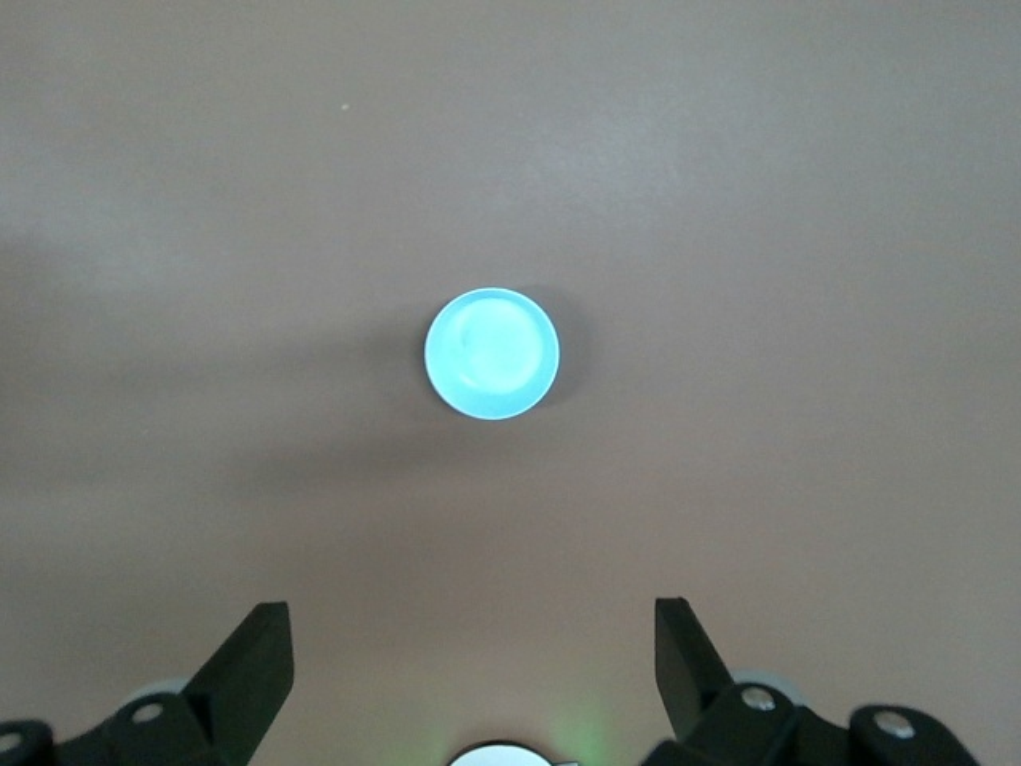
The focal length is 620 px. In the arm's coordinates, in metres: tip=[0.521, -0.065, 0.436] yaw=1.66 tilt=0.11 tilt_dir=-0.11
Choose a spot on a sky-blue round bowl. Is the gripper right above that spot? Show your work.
Sky-blue round bowl: at (493, 351)
Going straight down, the gripper lands at: (508, 348)
Error right in the picture ~ -0.013 m
Error up in the picture ~ -0.003 m
Picture right, in the arm's axes = (cos(yaw), sin(yaw)) = (cos(1.66), sin(1.66)) = (-0.089, 0.996)
Picture up, in the arm's axes = (-sin(yaw), cos(yaw)) = (-0.996, -0.089)
Move = error right * picture right + error up * picture up = -0.013 * (-0.089, 0.996) + (-0.003) * (-0.996, -0.089) = (0.004, -0.013) m
New position = tip + move = (0.521, -0.065) + (0.004, -0.013) = (0.525, -0.078) m
Length of the move = sqrt(0.004**2 + (-0.013)**2) = 0.014 m
Lined up (within 0.02 m)? 0.014 < 0.02, so yes
